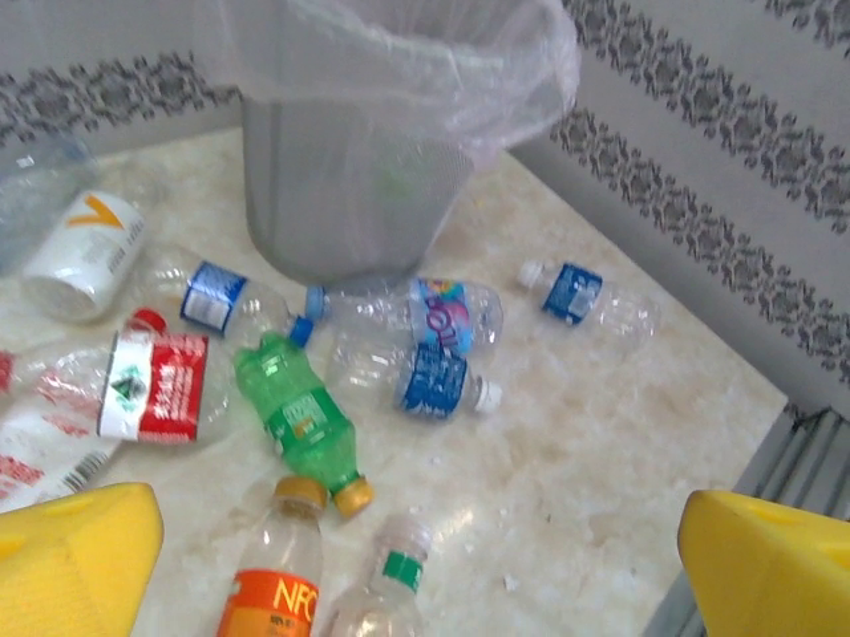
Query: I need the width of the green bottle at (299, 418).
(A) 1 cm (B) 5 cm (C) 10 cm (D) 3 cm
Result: B
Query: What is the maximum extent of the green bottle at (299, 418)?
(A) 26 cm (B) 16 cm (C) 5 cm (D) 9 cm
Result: B
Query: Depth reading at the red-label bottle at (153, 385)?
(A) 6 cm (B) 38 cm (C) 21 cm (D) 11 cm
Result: B
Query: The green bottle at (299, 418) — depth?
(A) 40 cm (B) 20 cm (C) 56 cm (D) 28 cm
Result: A
